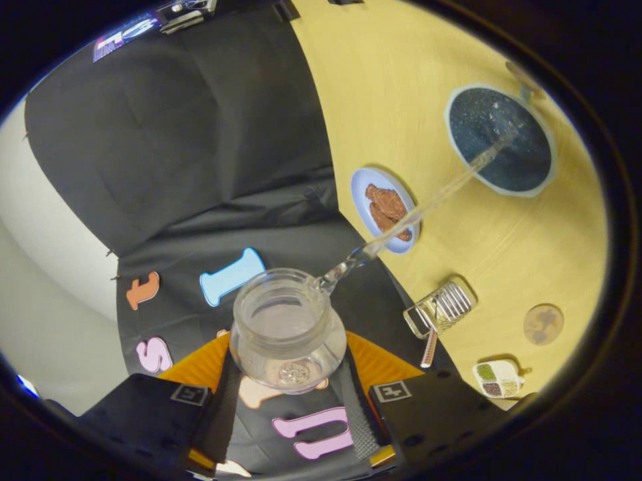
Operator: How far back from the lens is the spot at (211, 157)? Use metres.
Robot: 0.831 metres
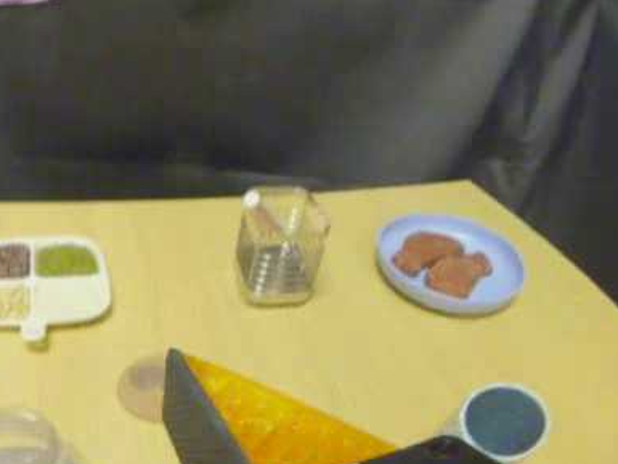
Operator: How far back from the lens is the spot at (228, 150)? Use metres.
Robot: 0.792 metres
